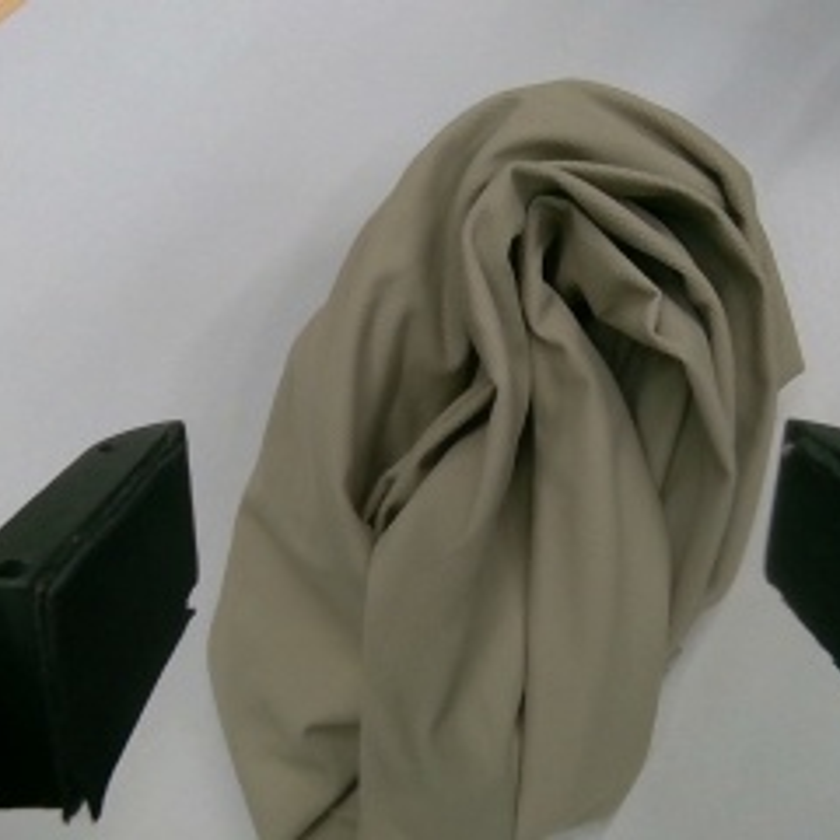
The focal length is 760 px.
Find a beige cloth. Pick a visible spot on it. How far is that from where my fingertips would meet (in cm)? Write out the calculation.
Where the fingertips would meet: pixel (464, 470), depth ≈ 11.4 cm
Beige cloth: pixel (498, 509), depth ≈ 17.6 cm
Ahead = object depth − fingertip depth = 17.6 − 11.4 = 6.2 cm
Right of the fingertips ≈ 1.3 cm
Down from the fingertips ≈ 1.3 cm
Distance = √(ahead² + right² + down²) = √(6.2² + 1.3² + 1.3²) = 6.5 cm
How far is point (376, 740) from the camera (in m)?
0.168
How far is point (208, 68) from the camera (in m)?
0.336
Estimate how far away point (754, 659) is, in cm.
23.2
